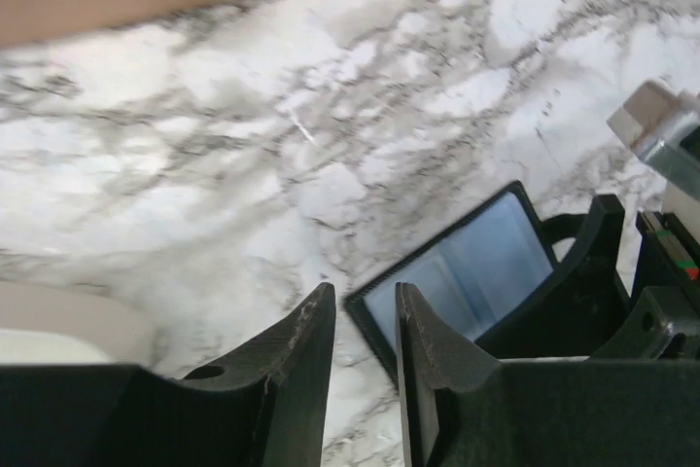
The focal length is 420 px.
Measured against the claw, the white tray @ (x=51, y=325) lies left.
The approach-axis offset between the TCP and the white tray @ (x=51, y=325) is 2.4 centimeters.
